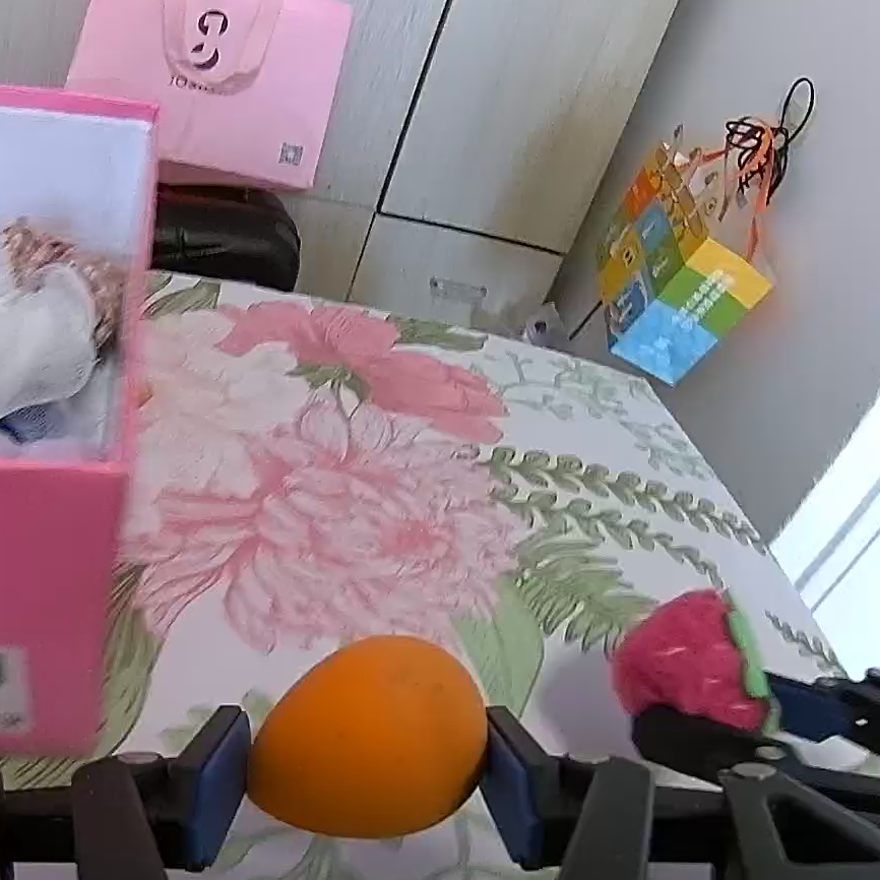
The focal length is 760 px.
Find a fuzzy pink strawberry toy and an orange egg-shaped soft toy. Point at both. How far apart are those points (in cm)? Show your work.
Fuzzy pink strawberry toy: pixel (694, 654), depth ≈ 21.4 cm
Orange egg-shaped soft toy: pixel (373, 746), depth ≈ 12.6 cm
Offset in the image plane ≈ 10.0 cm
Depth offset = 21.4 - 12.6 = 8.8 cm
Distance = sqrt(offset in the image plane^2 + depth offset^2) = sqrt(10.0^2 + 8.8^2) = 13.3 cm
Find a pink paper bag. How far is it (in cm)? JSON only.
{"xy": [237, 63], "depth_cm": 73.3}
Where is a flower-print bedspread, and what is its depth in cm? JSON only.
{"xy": [344, 470], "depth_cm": 33.1}
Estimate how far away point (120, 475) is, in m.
0.127
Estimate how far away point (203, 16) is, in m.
0.702
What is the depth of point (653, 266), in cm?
78.7
